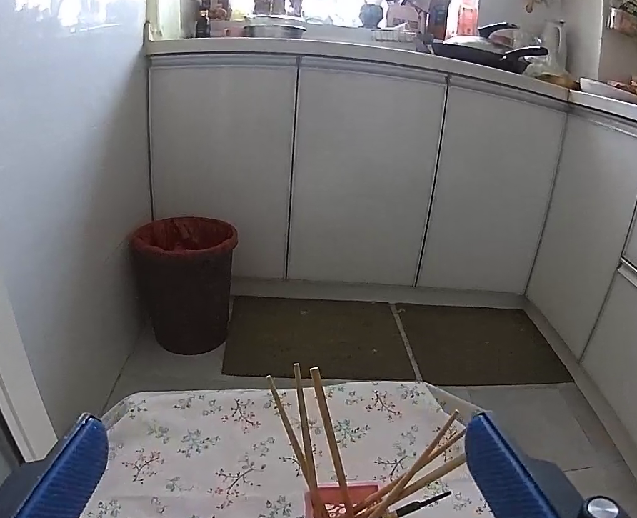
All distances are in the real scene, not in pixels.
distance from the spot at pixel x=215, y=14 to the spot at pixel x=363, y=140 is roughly 32.1 inches
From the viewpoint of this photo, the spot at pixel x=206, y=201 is 47.5 inches away.
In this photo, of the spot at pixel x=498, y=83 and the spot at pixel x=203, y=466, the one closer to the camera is the spot at pixel x=203, y=466.
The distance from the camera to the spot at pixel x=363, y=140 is 45.6 inches.
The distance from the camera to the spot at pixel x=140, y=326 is 45.1 inches.
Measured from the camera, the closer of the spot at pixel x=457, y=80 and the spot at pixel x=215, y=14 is the spot at pixel x=457, y=80.
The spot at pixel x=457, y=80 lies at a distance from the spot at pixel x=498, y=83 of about 4.7 inches.
